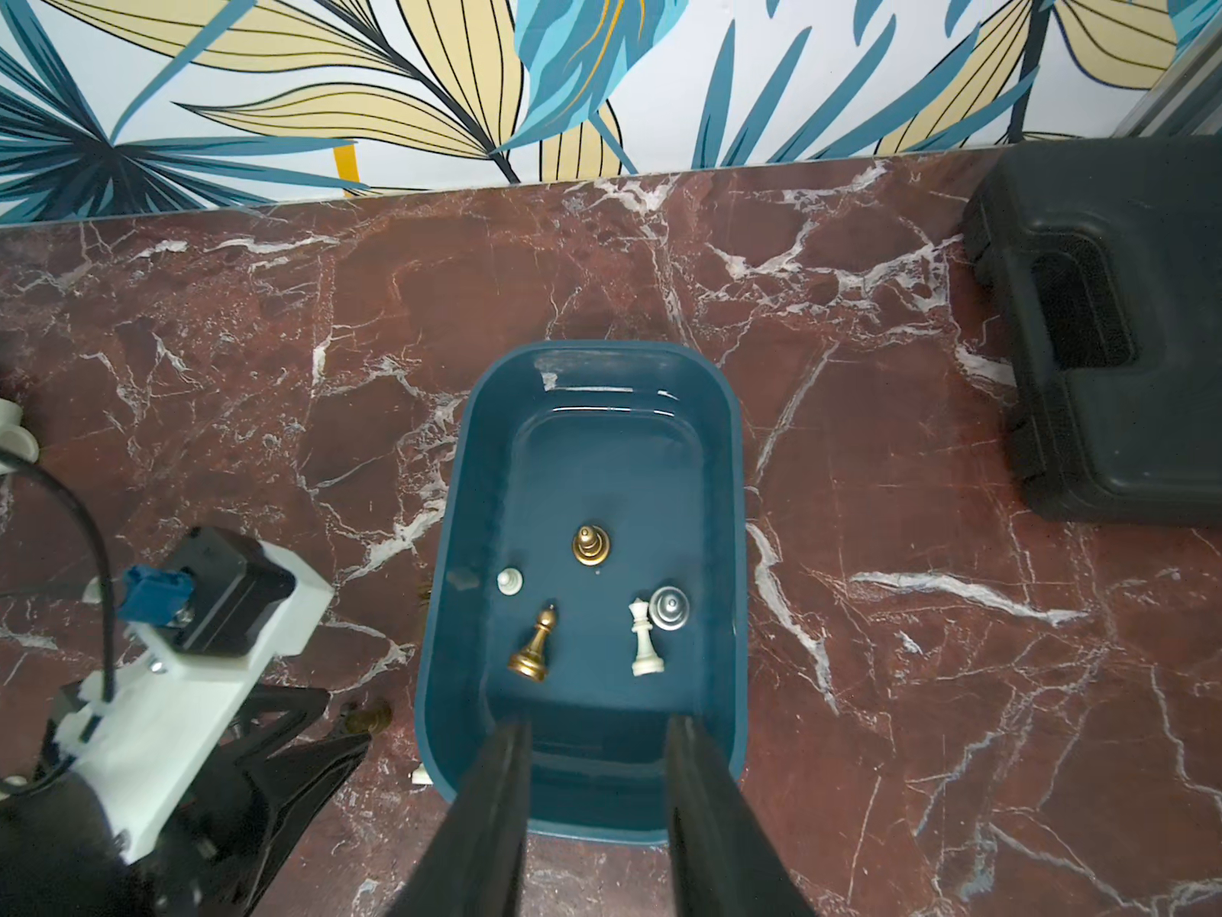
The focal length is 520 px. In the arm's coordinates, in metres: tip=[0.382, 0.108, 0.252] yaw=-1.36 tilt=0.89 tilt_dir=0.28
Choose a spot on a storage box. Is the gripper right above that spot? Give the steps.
Storage box: pixel (611, 402)
Going straight down, the gripper lands at: (631, 713)
Gap right in the image ≈ -0.009 m
Gap up in the image ≈ 0.189 m
Image right, in the arm's axes = (cos(yaw), sin(yaw)) = (cos(-1.36), sin(-1.36)) = (0.209, -0.978)
Image up, in the arm's axes = (-sin(yaw), cos(yaw)) = (0.978, 0.209)
Move = gap right × image right + gap up × image up = -0.009 × (0.209, -0.978) + 0.189 × (0.978, 0.209) = (0.183, 0.048) m
New position = tip + move = (0.382, 0.108) + (0.183, 0.048) = (0.565, 0.156) m
Length of the move = √(0.183² + 0.048²) = 0.189 m
Lined up (within 0.02 m)? 0.189 ≥ 0.02, so no
